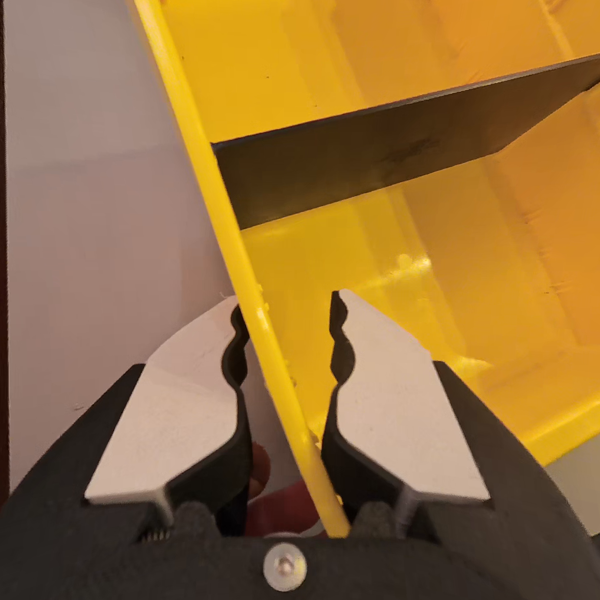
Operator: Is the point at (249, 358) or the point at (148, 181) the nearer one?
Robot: the point at (249, 358)
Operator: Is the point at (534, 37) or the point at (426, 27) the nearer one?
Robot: the point at (534, 37)
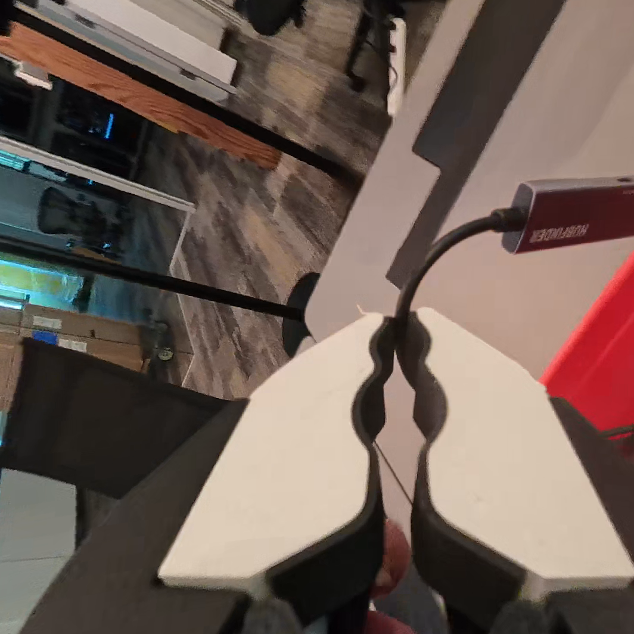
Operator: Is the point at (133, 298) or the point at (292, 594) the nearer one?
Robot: the point at (292, 594)
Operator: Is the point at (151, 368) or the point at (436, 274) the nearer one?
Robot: the point at (436, 274)
